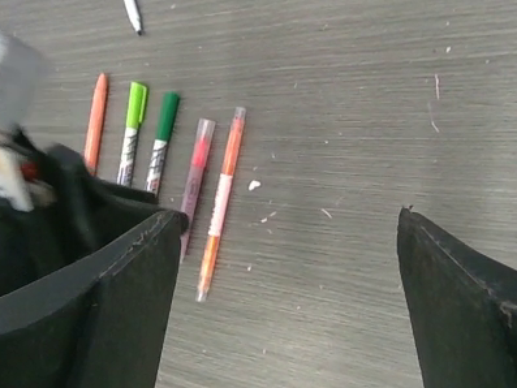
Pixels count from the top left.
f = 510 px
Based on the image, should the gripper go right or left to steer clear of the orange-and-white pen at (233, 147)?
right
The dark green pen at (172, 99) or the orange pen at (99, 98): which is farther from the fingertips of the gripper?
orange pen
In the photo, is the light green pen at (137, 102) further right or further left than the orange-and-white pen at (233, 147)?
left
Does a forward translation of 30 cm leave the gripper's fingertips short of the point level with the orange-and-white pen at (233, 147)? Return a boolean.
false
